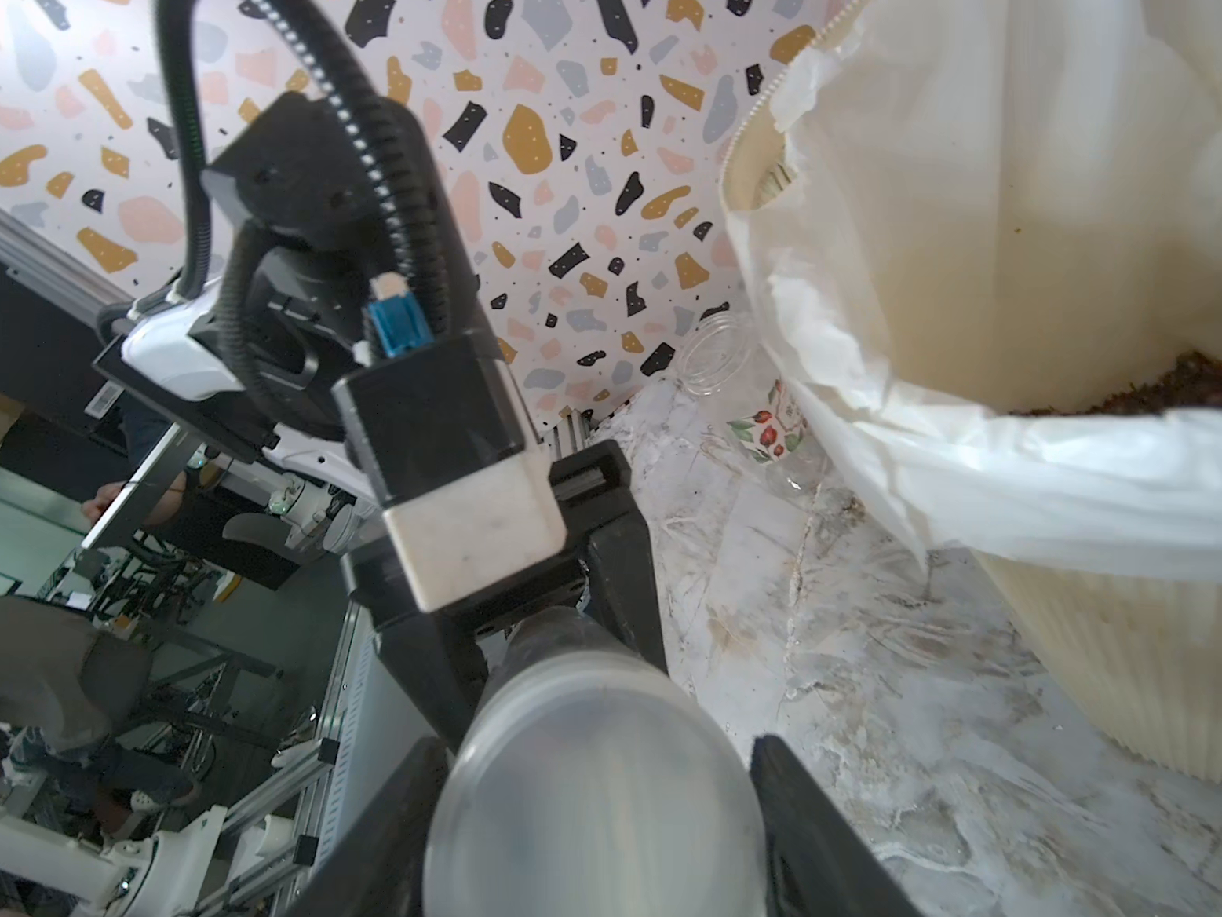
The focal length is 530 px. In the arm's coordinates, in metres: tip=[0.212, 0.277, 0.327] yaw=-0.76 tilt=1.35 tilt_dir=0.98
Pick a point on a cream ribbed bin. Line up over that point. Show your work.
Cream ribbed bin: at (1216, 674)
Spot straight below the gripper: (603, 765)
Offset right in the image ≈ 0.113 m
Offset up in the image ≈ 0.037 m
Image right, in the arm's axes = (cos(yaw), sin(yaw)) = (cos(-0.76), sin(-0.76)) = (0.725, -0.689)
Image up, in the arm's axes = (-sin(yaw), cos(yaw)) = (0.689, 0.725)
Move = offset right · image right + offset up · image up = 0.113 · (0.725, -0.689) + 0.037 · (0.689, 0.725) = (0.107, -0.051) m
Goal = tip + move = (0.212, 0.277) + (0.107, -0.051) = (0.319, 0.226) m
Length of the move = √(0.107² + (-0.051)²) = 0.119 m
Lined up before the move (within 0.02 m)? 0.119 ≥ 0.02, so no
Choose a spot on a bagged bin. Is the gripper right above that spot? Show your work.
Bagged bin: at (1037, 194)
Spot straight below the gripper: (603, 765)
Offset right in the image ≈ 0.179 m
Offset up in the image ≈ 0.241 m
Image right, in the arm's axes = (cos(yaw), sin(yaw)) = (cos(-0.76), sin(-0.76)) = (0.725, -0.689)
Image up, in the arm's axes = (-sin(yaw), cos(yaw)) = (0.689, 0.725)
Move = offset right · image right + offset up · image up = 0.179 · (0.725, -0.689) + 0.241 · (0.689, 0.725) = (0.296, 0.051) m
Goal = tip + move = (0.212, 0.277) + (0.296, 0.051) = (0.508, 0.328) m
Length of the move = √(0.296² + 0.051²) = 0.300 m
Lined up (within 0.02 m)? 0.300 ≥ 0.02, so no
